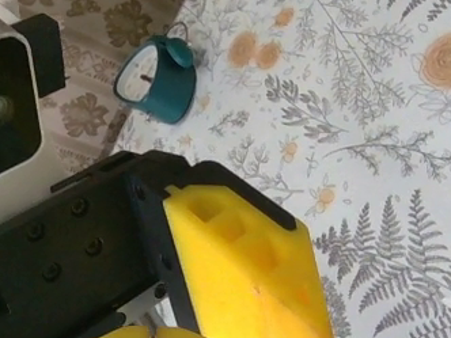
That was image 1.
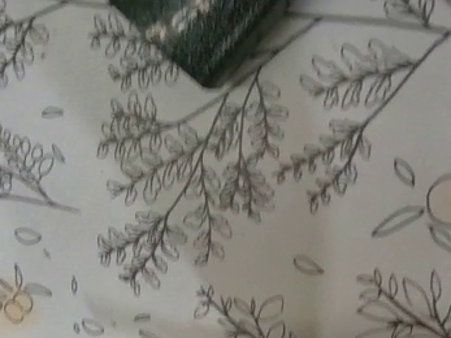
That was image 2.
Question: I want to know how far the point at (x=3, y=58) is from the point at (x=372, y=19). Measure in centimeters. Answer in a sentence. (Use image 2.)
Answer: A straight line from the point at (x=3, y=58) to the point at (x=372, y=19) would be 7.3 centimetres long.

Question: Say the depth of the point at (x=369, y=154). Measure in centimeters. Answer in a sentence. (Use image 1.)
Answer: The camera sees the point at (x=369, y=154) at a depth of 41.2 centimetres.

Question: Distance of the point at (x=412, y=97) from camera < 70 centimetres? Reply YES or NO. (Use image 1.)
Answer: YES

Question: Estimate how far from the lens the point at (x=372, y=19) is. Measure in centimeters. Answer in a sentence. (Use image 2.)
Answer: The point at (x=372, y=19) is at a depth of 8.0 centimetres.

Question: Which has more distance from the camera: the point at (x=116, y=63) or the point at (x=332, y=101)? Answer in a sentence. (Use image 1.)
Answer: Between the point at (x=332, y=101) and the point at (x=116, y=63), the greater distance from the camera belongs to the point at (x=116, y=63).

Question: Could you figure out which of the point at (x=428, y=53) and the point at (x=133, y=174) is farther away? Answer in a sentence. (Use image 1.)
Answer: Of the point at (x=428, y=53) and the point at (x=133, y=174), the more remote from the camera is the point at (x=428, y=53).

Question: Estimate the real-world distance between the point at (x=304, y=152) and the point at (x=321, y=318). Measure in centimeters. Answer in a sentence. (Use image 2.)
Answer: The actual distance between the point at (x=304, y=152) and the point at (x=321, y=318) is close to 3.0 centimetres.

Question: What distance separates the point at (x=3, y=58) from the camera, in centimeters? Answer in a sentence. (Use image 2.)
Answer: The distance from the camera to the point at (x=3, y=58) is 10.9 centimetres.

